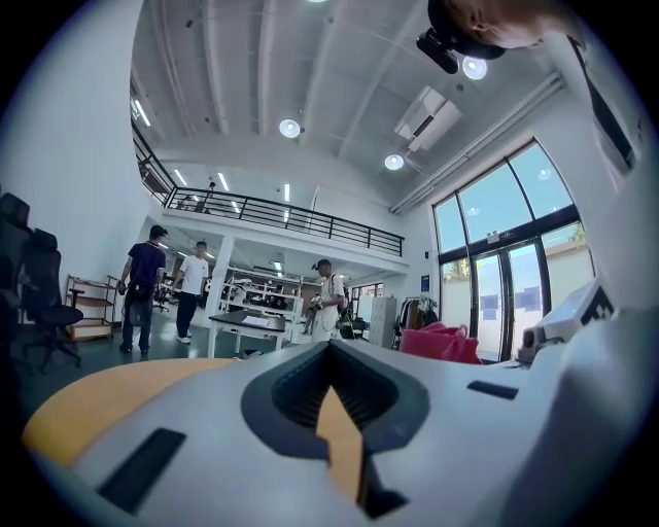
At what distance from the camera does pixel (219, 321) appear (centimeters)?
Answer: Somewhere near 185.5 cm.
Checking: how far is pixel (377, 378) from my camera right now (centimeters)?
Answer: About 6.5 cm from the camera.
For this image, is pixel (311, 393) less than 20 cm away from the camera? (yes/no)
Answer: yes
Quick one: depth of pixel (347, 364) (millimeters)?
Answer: Depth: 83 mm.
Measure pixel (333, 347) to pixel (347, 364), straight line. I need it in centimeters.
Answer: The distance is about 1.6 cm.
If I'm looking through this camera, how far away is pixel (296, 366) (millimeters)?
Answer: Approximately 68 mm.
